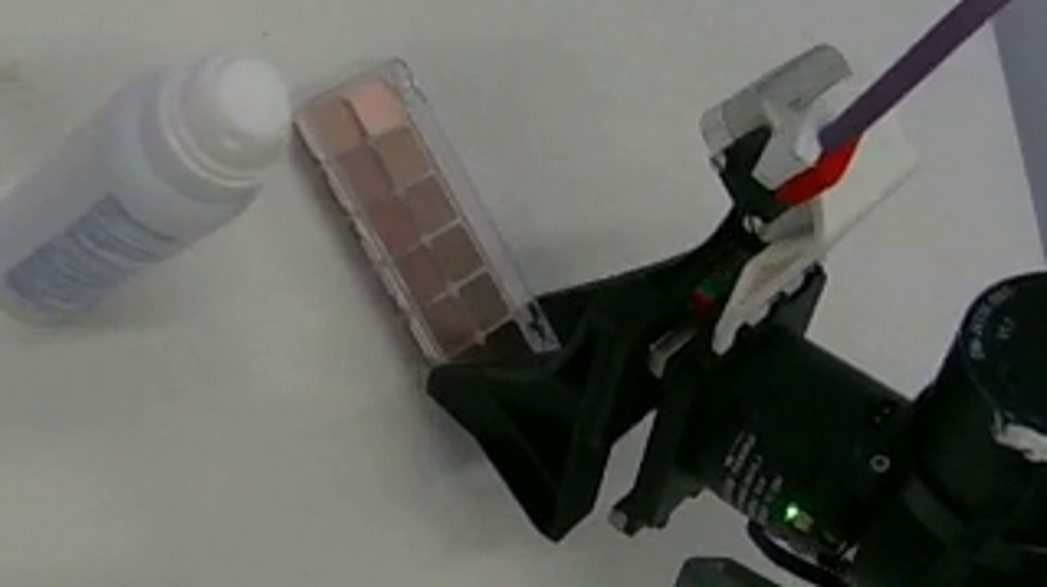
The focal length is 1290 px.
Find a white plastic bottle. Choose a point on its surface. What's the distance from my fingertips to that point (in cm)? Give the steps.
Where the fingertips would meet: pixel (295, 575), depth ≈ 14.9 cm
White plastic bottle: pixel (126, 201), depth ≈ 31.7 cm
Forward = object depth - fingertip depth = 31.7 - 14.9 = 16.8 cm
Right of the fingertips ≈ -4.8 cm
Down from the fingertips ≈ -7.3 cm
Distance = sqrt(forward^2 + right^2 + down^2) = sqrt(16.8^2 + (-4.8)^2 + (-7.3)^2) = 18.9 cm
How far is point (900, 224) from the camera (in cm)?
67.5
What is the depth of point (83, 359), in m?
0.425
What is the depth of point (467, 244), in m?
0.487
